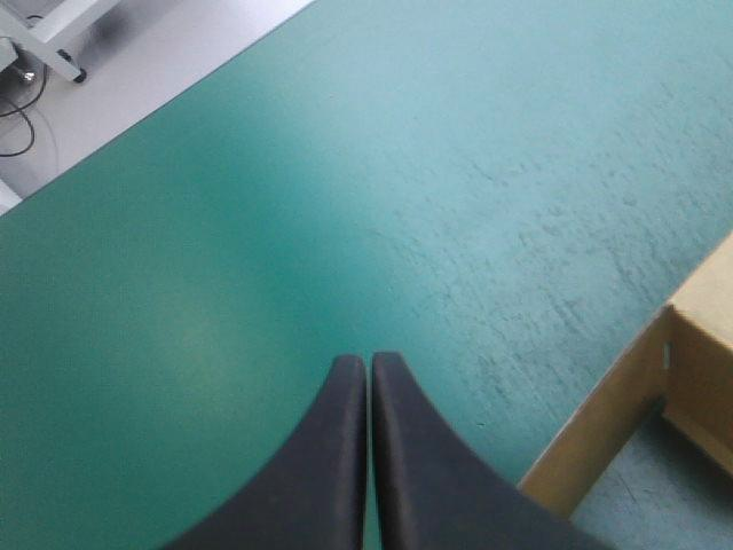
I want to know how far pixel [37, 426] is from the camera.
Around 49.9 cm.
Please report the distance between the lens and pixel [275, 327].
Around 46.6 cm.
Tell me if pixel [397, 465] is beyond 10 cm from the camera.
No.
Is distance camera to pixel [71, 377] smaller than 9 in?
No.
